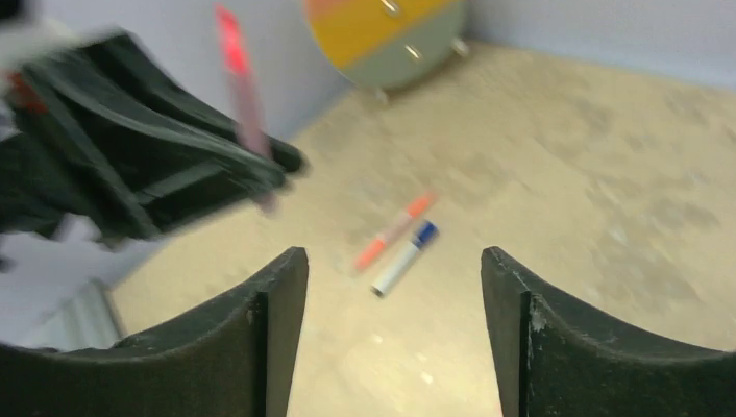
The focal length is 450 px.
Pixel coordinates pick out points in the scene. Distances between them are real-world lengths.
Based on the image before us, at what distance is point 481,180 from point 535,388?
0.48 meters

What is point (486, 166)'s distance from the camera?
562mm

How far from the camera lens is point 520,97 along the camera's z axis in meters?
0.62

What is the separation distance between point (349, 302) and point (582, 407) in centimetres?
45.3

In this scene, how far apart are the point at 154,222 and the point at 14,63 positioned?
0.09m

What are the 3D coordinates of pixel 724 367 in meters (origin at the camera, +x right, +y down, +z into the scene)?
(0.034, 0.015, 0.040)

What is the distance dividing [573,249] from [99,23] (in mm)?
660

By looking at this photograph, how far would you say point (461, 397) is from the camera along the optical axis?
393mm

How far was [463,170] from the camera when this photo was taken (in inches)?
22.59

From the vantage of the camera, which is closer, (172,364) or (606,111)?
(172,364)

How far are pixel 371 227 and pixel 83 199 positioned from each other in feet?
1.23

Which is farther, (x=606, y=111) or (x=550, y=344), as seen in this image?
(x=606, y=111)

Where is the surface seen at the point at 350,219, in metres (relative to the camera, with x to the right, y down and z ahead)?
(-0.021, 0.014, 0.597)

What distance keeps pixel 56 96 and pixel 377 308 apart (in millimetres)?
355

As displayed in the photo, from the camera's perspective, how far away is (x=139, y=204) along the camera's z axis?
9.19 inches

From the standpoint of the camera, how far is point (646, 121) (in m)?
0.51

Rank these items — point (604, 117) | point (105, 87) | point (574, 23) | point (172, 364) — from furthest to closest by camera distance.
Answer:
point (574, 23)
point (604, 117)
point (105, 87)
point (172, 364)

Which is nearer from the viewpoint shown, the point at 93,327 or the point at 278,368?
the point at 278,368

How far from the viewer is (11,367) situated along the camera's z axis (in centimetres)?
4.2

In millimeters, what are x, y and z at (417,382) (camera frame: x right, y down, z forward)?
(47, 162, 419)

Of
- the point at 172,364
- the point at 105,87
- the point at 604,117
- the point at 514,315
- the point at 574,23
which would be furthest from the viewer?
the point at 574,23

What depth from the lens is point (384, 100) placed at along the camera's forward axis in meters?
0.74

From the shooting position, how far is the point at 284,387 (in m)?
0.12
